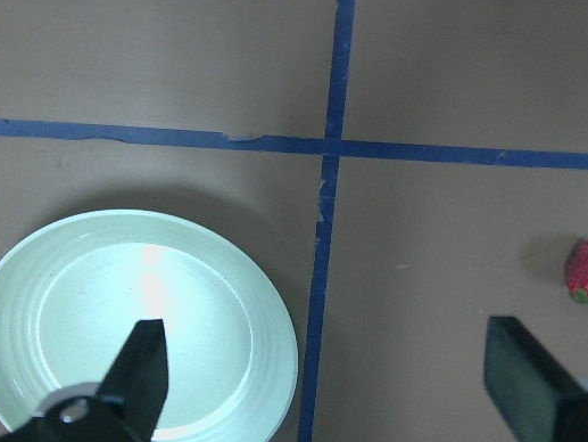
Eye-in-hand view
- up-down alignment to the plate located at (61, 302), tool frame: 0.056 m down
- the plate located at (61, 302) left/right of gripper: Left
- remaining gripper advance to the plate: 0.159 m
